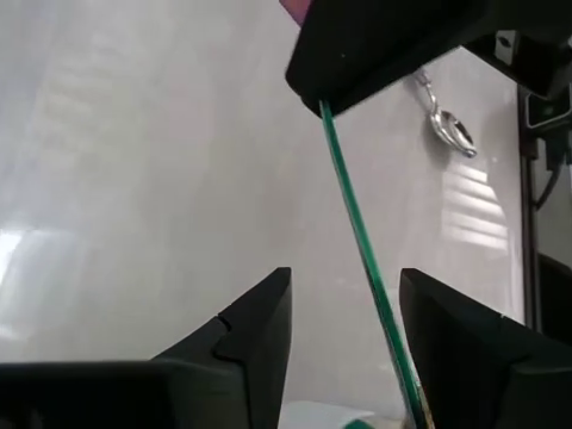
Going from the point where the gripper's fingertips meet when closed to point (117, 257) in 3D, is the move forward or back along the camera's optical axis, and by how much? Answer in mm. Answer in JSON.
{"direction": "forward", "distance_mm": 96}

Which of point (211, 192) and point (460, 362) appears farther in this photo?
point (211, 192)

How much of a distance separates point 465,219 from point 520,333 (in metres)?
0.289

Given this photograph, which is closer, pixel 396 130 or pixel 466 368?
pixel 466 368

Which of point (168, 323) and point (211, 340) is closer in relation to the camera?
point (211, 340)

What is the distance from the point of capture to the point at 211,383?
0.149ft

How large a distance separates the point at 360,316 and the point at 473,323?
19.9cm

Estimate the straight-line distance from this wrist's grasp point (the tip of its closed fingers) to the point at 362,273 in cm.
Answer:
16.7

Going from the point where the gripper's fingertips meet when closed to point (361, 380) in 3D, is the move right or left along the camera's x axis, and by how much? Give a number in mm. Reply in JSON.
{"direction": "right", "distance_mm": 33}

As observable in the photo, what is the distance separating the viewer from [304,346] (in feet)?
0.783

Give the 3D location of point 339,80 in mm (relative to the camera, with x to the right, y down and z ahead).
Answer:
(15, -38, 108)

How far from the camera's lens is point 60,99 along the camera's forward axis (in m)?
0.210

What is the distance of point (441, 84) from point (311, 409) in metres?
0.299

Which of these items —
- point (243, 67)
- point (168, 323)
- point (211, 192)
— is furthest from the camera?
point (243, 67)

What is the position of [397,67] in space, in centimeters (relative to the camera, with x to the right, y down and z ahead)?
(3.0, -4.0, 10.3)

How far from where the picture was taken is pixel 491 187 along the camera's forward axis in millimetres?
354

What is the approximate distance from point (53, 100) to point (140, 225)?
0.078 metres

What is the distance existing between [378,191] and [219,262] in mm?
135

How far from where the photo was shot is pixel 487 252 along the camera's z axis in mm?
333

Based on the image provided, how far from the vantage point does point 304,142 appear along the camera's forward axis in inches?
10.70

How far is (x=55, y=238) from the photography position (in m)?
0.195

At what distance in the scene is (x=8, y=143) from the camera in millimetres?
195

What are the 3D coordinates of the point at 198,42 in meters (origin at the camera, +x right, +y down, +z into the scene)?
(-0.056, -0.111, 0.252)

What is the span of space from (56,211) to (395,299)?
0.218m

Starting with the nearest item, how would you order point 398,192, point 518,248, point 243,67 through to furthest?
point 243,67
point 398,192
point 518,248

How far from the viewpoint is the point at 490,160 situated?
362 mm

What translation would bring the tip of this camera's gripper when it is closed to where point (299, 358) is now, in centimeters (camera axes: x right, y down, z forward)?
(-0.9, 6.8, 12.7)
